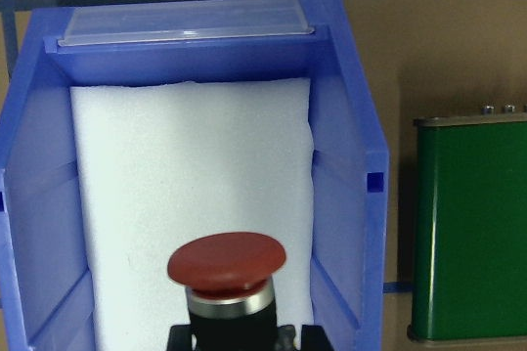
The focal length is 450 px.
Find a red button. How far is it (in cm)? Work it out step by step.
Pixel: (225, 262)
Endpoints: (168, 267), (285, 259)
Apparent size = sqrt((285 - 168)^2 + (267 - 259)^2) = 117 px
Real size: about 4.0 cm
Depth = focal length * real size / apparent size = 450 * 4.0 / 117 = 15.4 cm
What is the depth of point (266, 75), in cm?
31.6
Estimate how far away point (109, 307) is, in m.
0.345
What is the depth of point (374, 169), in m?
0.224
